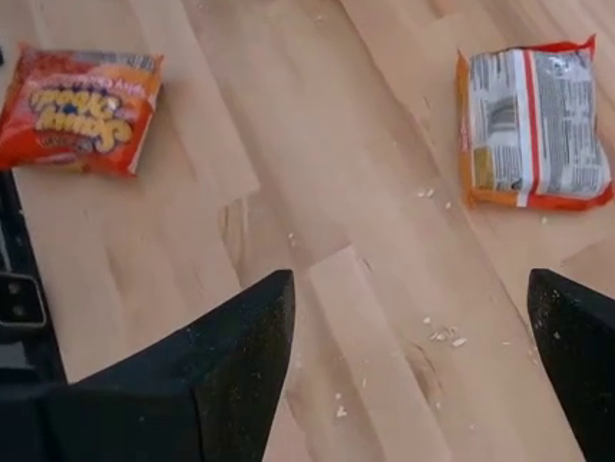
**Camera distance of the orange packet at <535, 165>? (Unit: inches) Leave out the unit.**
13.9

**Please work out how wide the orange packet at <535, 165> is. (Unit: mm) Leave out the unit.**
103

